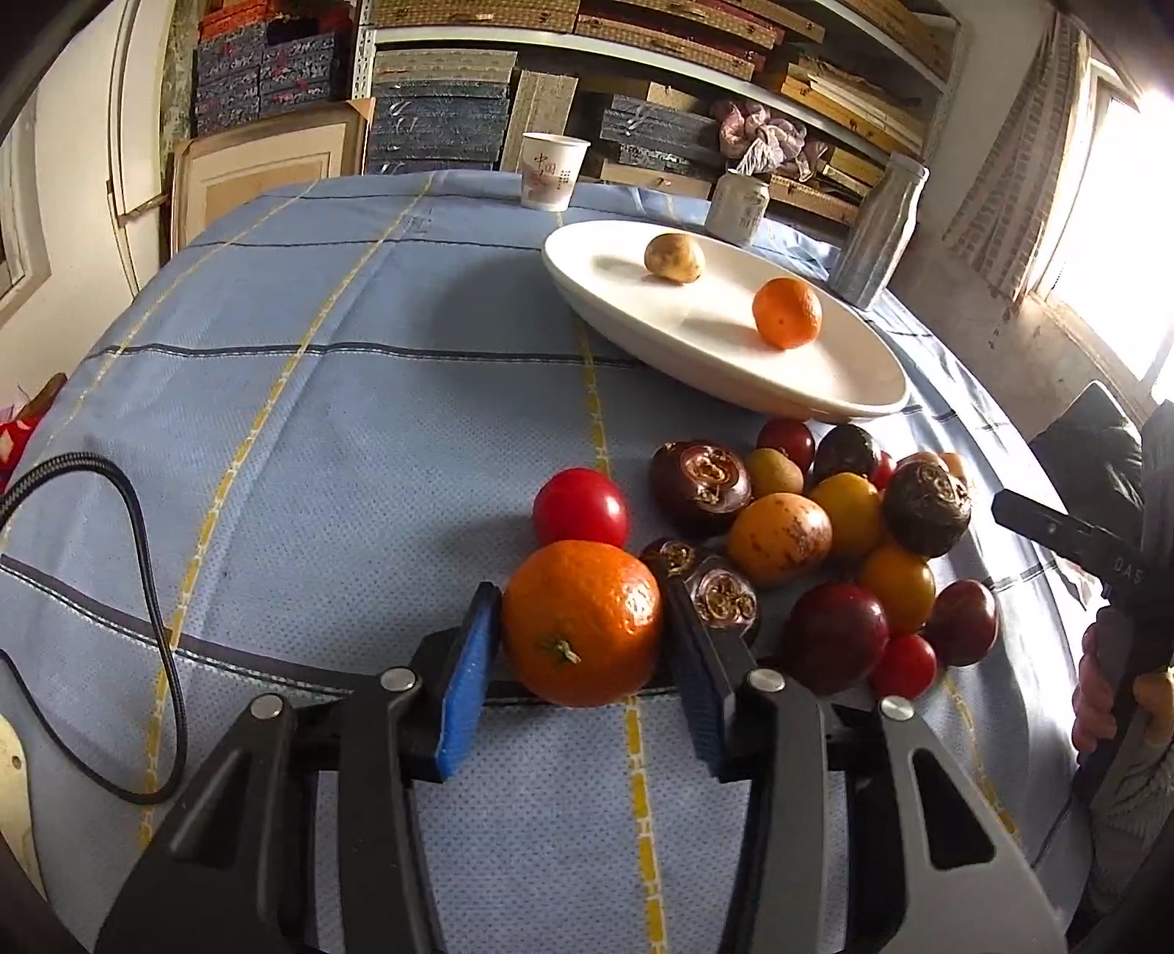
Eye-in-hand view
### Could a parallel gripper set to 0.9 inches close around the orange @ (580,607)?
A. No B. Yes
A.

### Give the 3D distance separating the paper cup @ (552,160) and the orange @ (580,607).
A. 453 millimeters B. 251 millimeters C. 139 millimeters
A.

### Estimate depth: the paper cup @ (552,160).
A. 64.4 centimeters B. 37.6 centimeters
B.

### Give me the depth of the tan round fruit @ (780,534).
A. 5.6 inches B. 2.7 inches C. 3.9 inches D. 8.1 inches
A.

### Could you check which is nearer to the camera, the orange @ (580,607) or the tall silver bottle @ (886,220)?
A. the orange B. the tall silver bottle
A.

